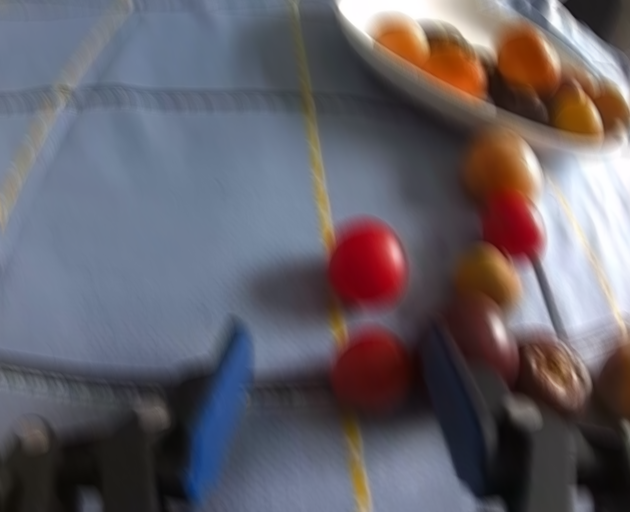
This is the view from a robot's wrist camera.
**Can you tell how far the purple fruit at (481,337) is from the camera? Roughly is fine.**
13 centimetres

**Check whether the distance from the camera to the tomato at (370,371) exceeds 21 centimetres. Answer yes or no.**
No

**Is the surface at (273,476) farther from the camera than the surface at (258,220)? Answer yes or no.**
No

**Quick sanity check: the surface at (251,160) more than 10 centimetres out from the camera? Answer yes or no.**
Yes

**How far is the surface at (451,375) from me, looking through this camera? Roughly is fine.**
9 centimetres

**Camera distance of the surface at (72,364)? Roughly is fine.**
13 centimetres

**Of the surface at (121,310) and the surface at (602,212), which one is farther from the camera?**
The surface at (602,212)

